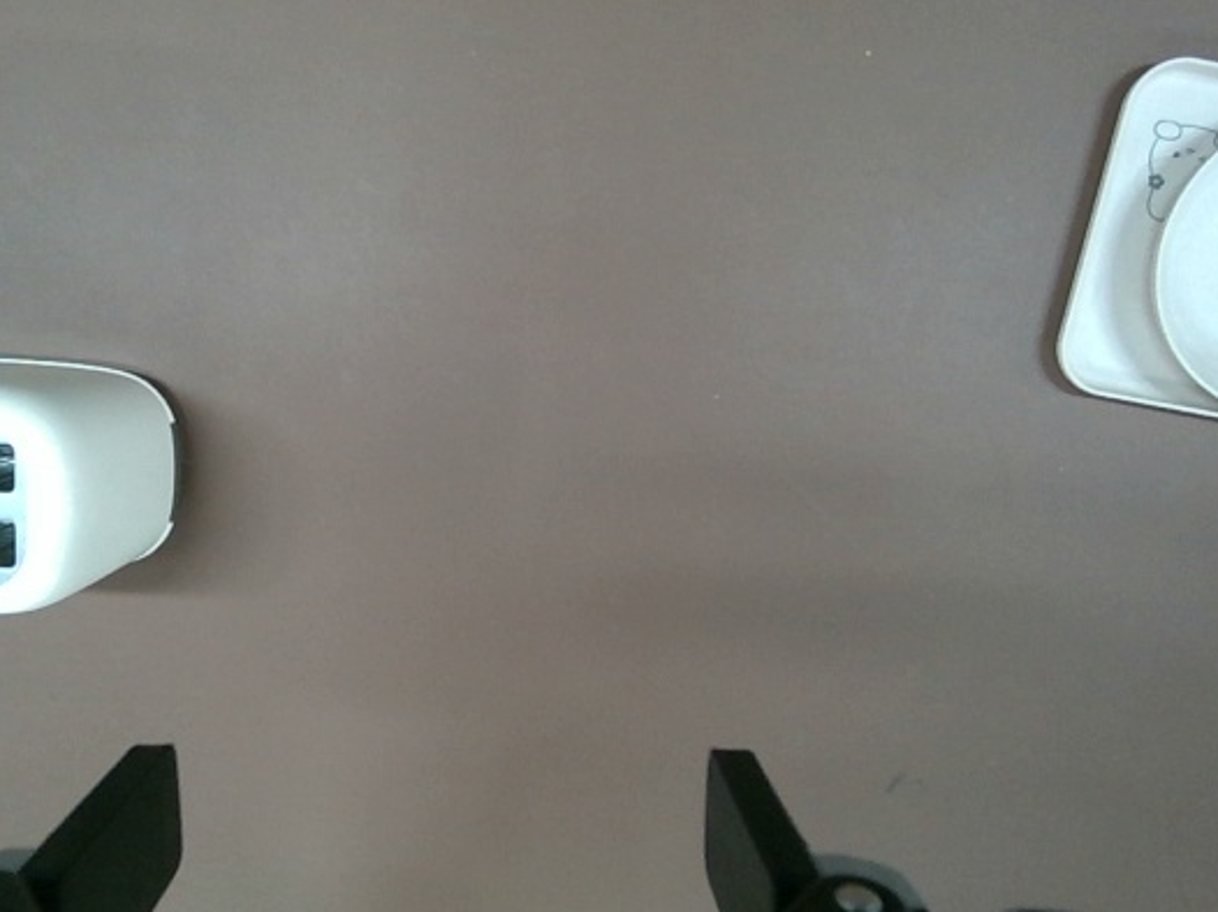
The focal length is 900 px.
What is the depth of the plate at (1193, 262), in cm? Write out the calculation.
True size ≈ 13.4 cm
Edge pixels: (1193, 177), (1193, 378)
Size in the image = 378 - 177 = 201 px
Distance = focal length · true size / size in the image = 900 · 13.4 / 201 = 60.0 cm
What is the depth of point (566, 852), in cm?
66.9
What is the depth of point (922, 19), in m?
0.59
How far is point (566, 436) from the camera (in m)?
0.63
